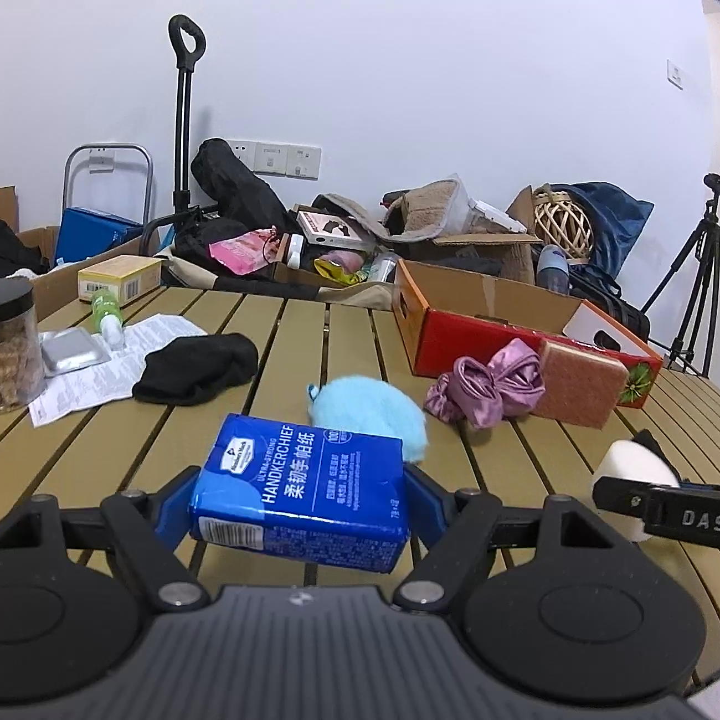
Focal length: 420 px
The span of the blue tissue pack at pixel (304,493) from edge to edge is 2.7in.
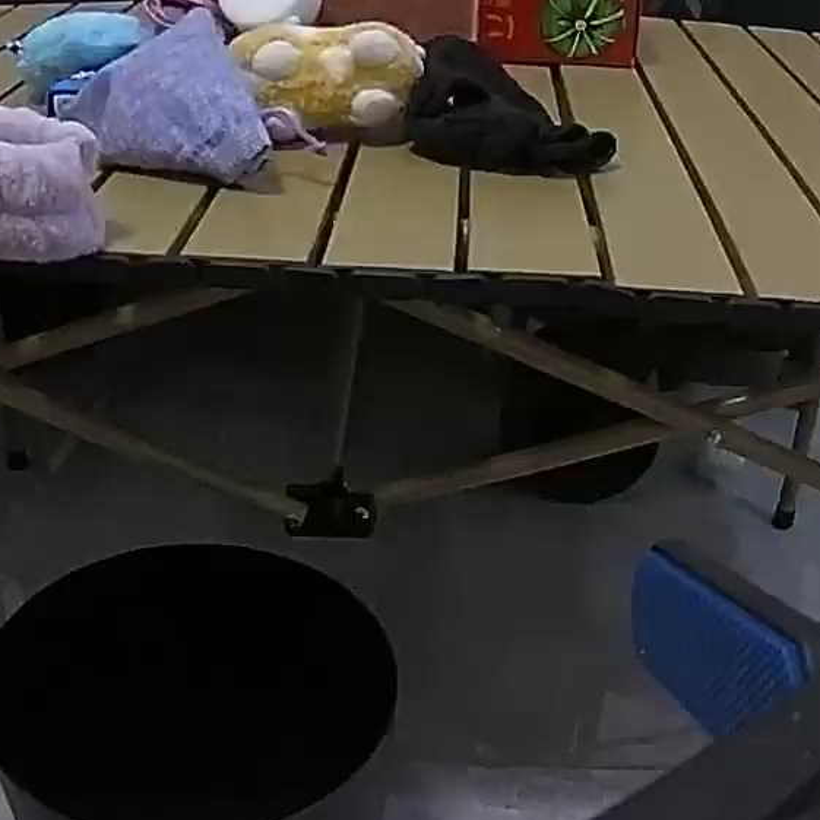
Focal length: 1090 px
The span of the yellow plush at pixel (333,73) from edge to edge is 2.1in.
